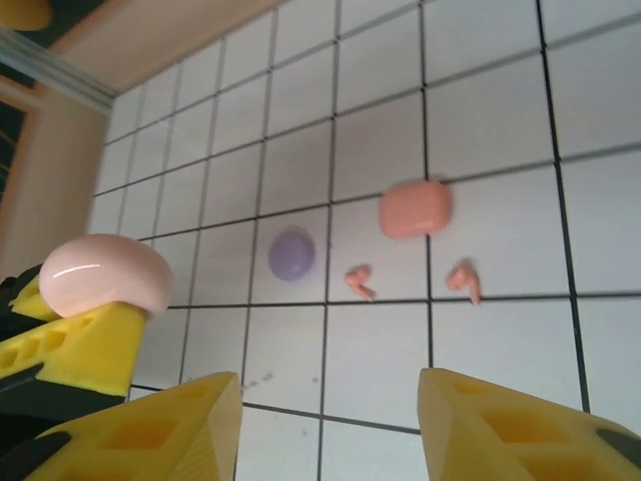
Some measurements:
The rounded pink dome is not as close as the purple disc to which side edge of the photo, left or right?

right

Which way should the rounded pink dome slide to reach the nearer side edge of the photo, right or left?

left

